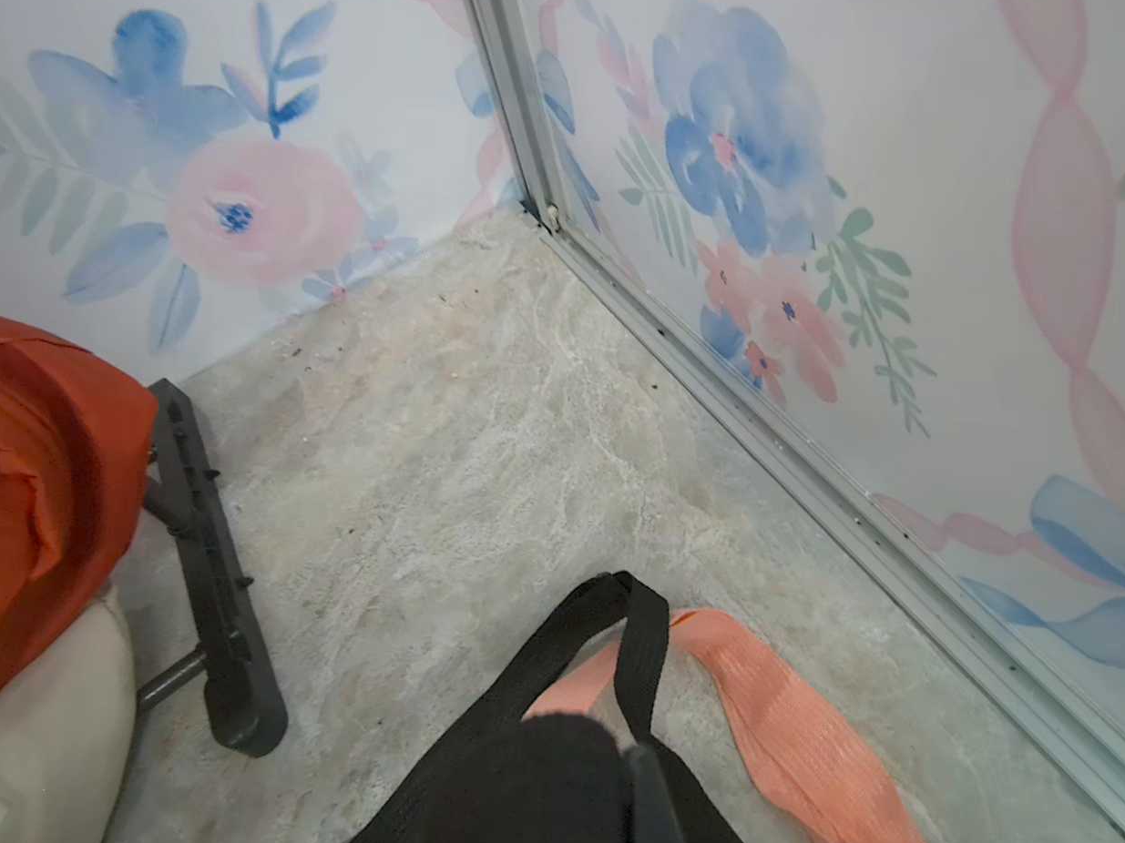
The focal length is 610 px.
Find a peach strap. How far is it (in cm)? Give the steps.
Location: (817, 771)
Edges: (791, 814), (867, 744)
Size in the image = sqrt((867 - 791)^2 + (814 - 744)^2) = 103 px
Physical size ≈ 4.8 cm
Depth = focal length * physical size / size in the image = 610 * 4.8 / 103 = 28.4 cm
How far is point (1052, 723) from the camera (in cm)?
32.0
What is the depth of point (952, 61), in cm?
22.1
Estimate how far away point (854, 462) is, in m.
0.42
